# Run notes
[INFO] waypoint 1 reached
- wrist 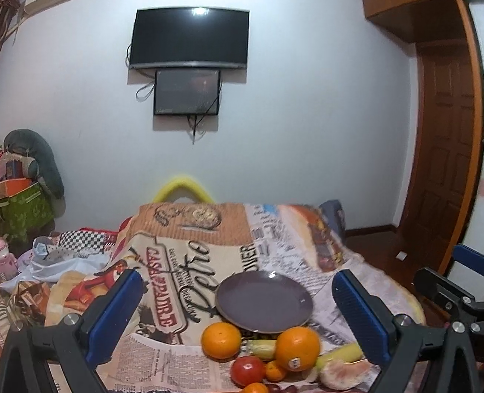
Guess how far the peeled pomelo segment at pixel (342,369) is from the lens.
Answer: 23.3 cm
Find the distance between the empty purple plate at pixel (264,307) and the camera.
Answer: 40.6 cm
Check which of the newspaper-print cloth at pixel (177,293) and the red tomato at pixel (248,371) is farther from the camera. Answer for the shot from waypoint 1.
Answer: The newspaper-print cloth
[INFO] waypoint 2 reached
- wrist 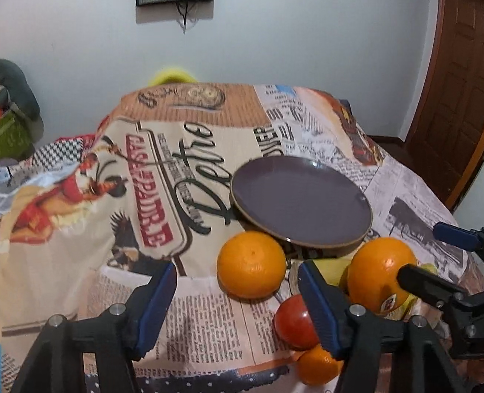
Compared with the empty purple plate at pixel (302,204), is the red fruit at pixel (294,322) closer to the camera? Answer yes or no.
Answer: Yes
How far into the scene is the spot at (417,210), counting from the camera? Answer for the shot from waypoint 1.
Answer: 172.7 cm
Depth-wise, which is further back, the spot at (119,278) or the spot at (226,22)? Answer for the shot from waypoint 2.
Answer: The spot at (226,22)
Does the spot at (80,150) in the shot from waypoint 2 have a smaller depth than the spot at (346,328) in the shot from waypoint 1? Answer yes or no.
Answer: No
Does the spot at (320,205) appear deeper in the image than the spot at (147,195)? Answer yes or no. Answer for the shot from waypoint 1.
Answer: Yes
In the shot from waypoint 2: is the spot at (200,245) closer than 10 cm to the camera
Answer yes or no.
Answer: No
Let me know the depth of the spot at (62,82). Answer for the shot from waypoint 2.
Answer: 88.9 cm
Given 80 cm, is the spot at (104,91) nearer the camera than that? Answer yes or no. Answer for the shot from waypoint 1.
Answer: No
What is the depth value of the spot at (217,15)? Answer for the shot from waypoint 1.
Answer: 109.8 cm
